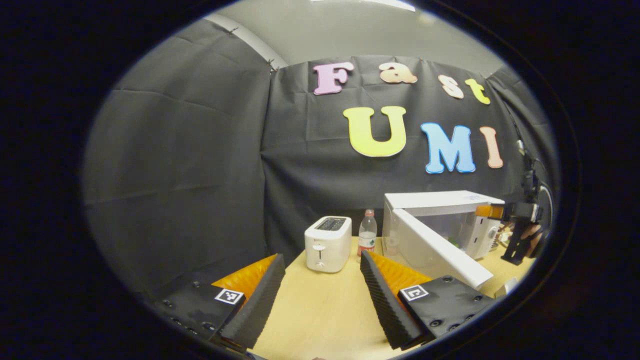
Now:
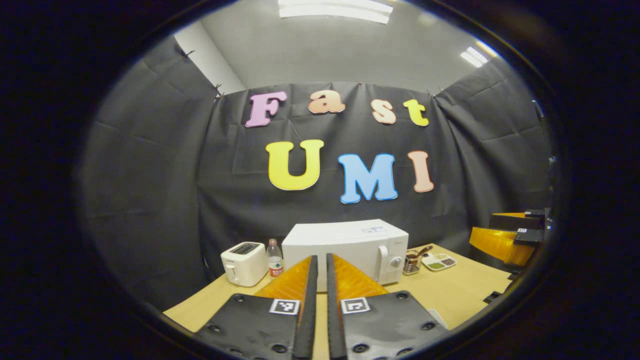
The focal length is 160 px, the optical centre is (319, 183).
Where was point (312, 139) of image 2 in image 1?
[393, 106]
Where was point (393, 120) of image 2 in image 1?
[461, 95]
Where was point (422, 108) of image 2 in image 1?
[481, 87]
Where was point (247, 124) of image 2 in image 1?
[316, 91]
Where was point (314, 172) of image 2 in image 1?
[400, 138]
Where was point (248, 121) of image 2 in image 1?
[317, 89]
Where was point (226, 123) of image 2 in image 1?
[291, 92]
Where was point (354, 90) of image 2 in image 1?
[419, 65]
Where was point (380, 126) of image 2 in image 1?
[451, 99]
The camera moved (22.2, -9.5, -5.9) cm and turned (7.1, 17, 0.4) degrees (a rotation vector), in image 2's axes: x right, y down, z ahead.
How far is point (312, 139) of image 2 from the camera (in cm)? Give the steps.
Match in image 1: (393, 106)
Lens distortion: too large to triangulate
Depth ≈ 98.8 cm
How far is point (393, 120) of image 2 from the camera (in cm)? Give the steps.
Match in image 1: (461, 95)
Lens distortion: too large to triangulate
Depth ≈ 102.7 cm
